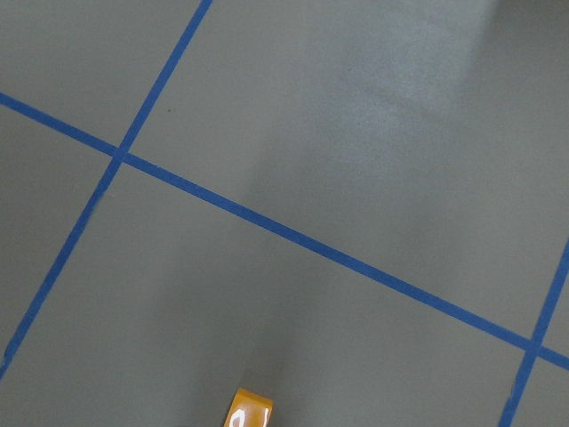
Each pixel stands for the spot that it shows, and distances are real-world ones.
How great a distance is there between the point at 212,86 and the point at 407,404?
328 mm

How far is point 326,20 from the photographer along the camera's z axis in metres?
0.40

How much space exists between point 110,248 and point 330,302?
199 millimetres

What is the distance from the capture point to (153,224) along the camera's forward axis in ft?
1.20

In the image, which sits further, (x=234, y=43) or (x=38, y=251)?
(x=234, y=43)

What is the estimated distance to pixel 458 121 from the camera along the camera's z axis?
378mm

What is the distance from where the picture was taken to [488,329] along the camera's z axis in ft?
1.15

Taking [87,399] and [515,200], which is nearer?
[87,399]

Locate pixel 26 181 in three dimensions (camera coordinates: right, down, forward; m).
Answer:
(-0.236, -0.028, 0.374)

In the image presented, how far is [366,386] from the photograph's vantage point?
0.34 metres

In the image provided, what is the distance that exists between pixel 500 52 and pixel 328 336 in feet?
1.01

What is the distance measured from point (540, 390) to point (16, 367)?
0.44 metres

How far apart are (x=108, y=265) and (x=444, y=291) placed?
293mm

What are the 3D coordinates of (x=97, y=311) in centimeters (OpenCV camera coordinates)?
(-16.3, 8.6, 35.5)

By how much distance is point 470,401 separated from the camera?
1.120 ft

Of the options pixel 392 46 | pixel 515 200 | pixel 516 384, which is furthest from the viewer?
pixel 392 46

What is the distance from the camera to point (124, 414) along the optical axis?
1.121 ft

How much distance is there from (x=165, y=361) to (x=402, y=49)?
1.163 ft

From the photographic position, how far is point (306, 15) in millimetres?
396

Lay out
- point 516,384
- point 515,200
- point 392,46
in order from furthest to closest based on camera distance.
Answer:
point 392,46 > point 515,200 > point 516,384

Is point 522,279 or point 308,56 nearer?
point 522,279

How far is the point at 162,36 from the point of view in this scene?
0.39m

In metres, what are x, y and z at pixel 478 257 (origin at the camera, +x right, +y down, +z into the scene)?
(0.169, 0.040, 0.359)
